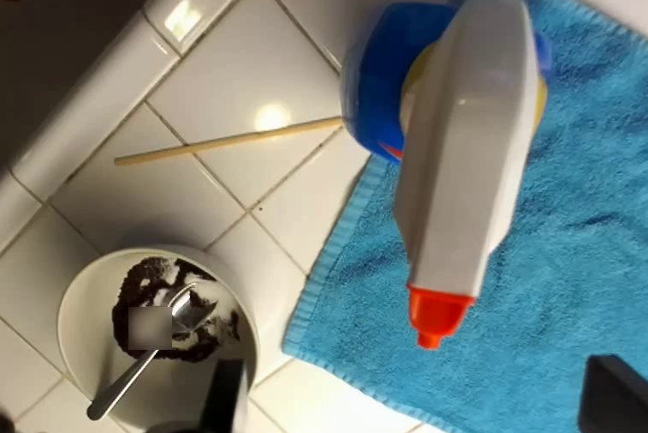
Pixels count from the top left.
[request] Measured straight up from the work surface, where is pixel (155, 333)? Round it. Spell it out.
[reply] Two centimetres
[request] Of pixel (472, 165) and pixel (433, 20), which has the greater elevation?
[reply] Pixel (472, 165)
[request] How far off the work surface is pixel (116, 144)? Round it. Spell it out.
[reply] Zero centimetres
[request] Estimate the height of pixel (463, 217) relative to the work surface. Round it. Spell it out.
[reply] Twenty-seven centimetres
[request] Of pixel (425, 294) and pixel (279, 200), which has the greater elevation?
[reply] Pixel (425, 294)
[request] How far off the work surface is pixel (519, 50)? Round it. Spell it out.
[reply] Twenty-six centimetres
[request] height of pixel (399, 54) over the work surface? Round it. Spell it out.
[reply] Fourteen centimetres
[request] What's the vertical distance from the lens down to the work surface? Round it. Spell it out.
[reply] Forty-four centimetres
